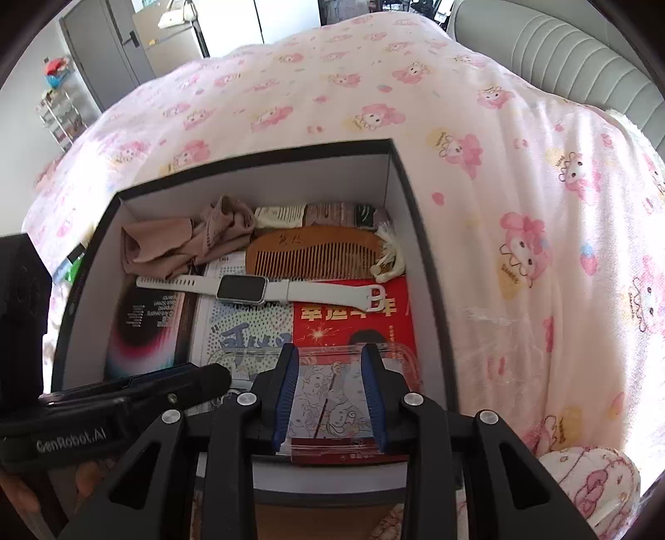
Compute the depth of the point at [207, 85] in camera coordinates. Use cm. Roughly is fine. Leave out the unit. 51
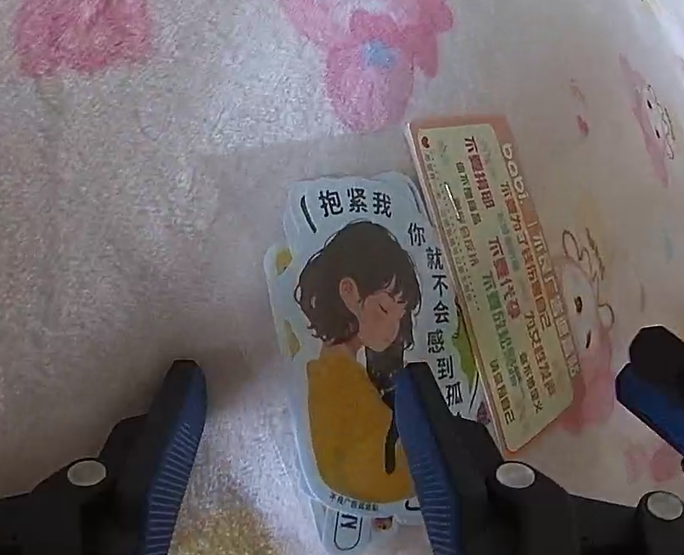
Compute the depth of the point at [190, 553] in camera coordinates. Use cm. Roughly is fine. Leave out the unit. 9
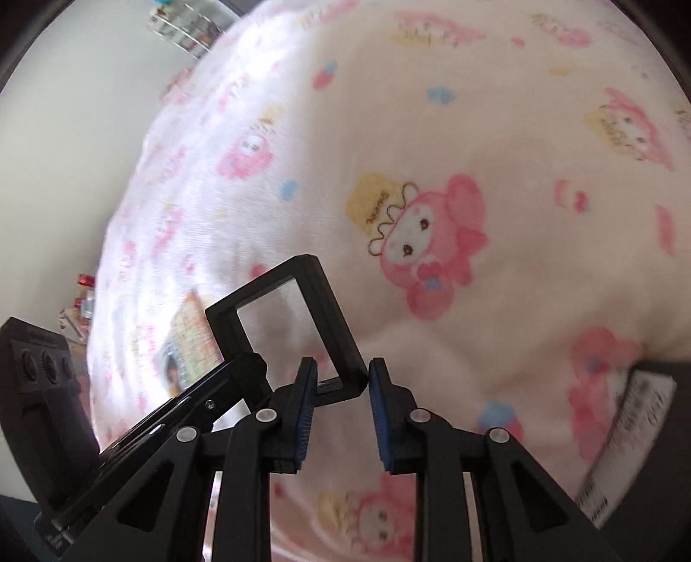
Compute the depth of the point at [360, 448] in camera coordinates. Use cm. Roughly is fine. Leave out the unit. 14
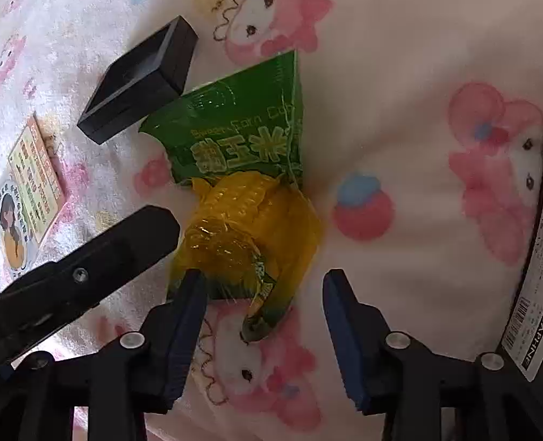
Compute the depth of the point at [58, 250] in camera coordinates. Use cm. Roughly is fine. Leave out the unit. 20
